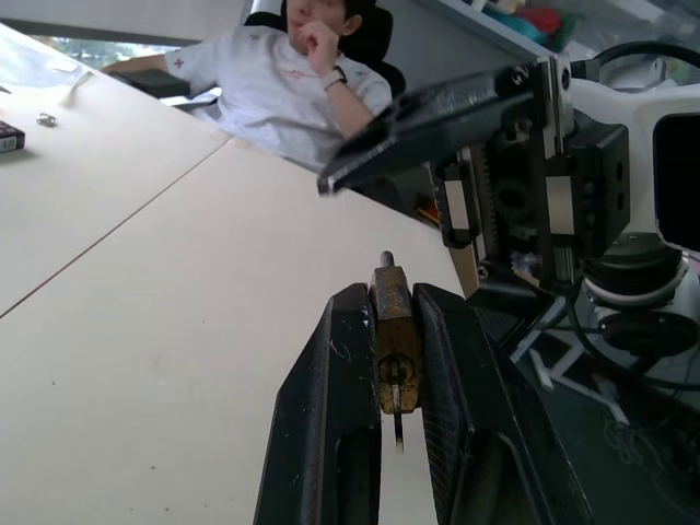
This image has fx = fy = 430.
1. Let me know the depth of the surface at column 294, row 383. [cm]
Looks like 6.9 cm.
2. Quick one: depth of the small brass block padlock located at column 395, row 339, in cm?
It's 8.6 cm away.
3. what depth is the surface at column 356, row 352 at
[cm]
Looks like 7.1 cm.
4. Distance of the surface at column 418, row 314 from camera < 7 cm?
Nope
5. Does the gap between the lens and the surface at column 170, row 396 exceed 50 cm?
Nope
